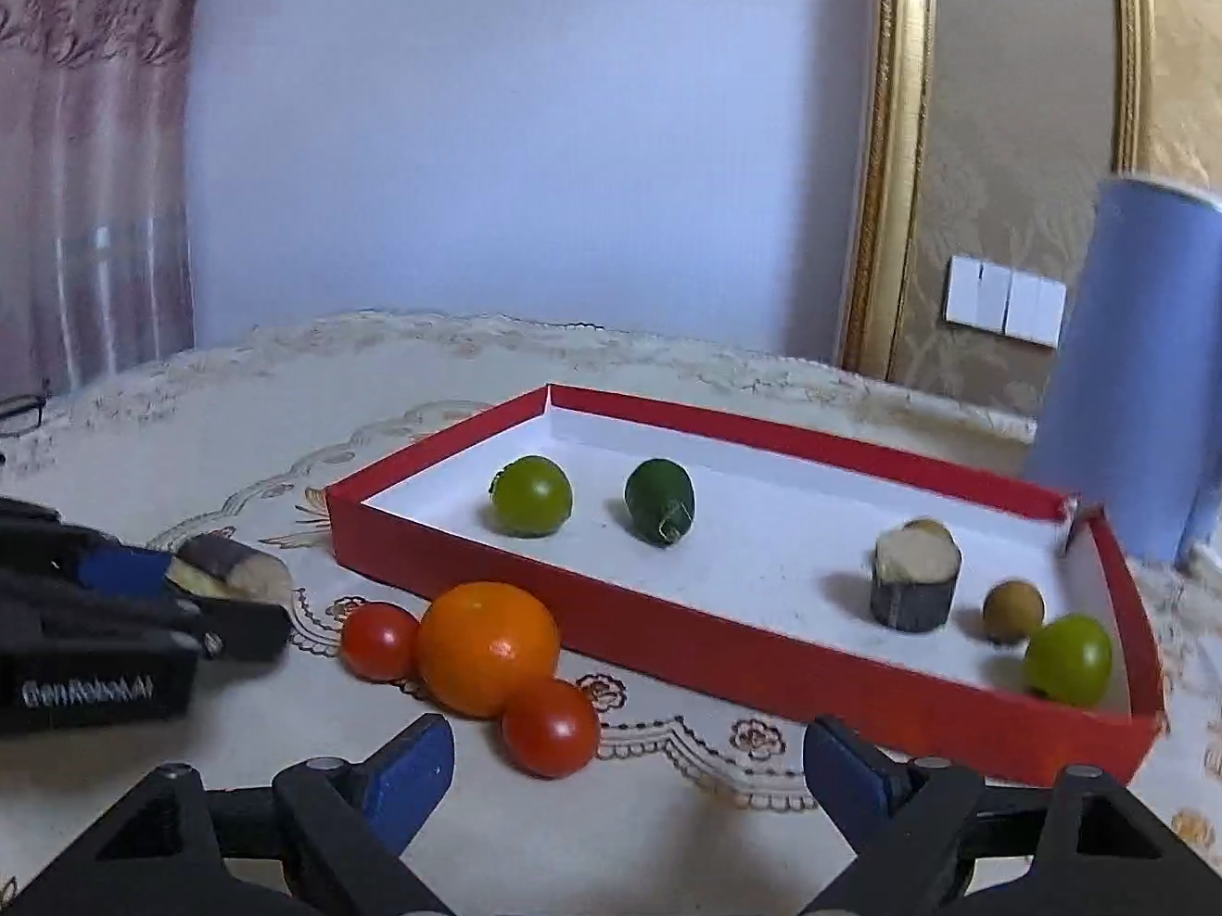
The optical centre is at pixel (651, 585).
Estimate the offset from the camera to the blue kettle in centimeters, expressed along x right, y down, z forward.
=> [30.0, -10.1, 31.0]
